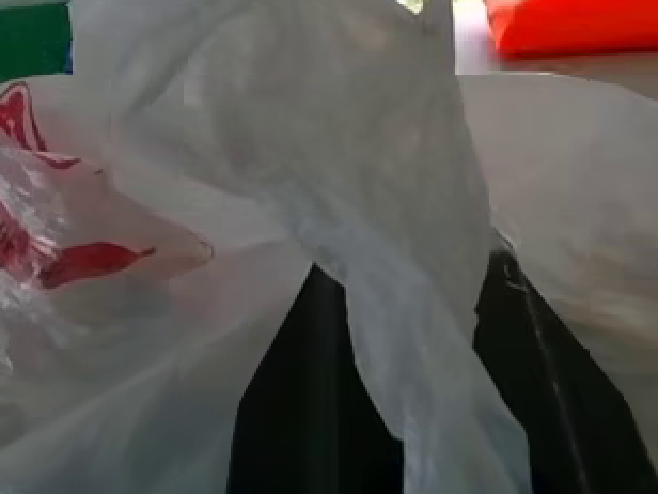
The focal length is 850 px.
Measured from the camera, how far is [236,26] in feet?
0.254

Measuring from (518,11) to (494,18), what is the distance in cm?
3.3

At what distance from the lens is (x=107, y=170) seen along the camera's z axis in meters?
0.125

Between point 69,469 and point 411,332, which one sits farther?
point 69,469

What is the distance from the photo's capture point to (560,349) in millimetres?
69

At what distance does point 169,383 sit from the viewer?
99mm

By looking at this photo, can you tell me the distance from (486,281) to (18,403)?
0.066m

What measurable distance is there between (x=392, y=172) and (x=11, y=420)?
0.063 m

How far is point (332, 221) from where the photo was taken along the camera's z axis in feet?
0.226

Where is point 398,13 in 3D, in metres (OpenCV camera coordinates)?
(0.007, -0.023, 0.081)

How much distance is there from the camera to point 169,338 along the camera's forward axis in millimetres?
110

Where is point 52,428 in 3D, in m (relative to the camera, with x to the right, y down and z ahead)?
(-0.032, 0.021, 0.099)

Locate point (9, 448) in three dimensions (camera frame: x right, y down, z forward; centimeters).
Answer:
(-3.7, 2.3, 10.0)

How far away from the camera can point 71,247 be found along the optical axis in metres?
0.121

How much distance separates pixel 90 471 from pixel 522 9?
52.9cm

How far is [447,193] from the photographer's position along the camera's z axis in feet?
0.242

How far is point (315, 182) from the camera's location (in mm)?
70
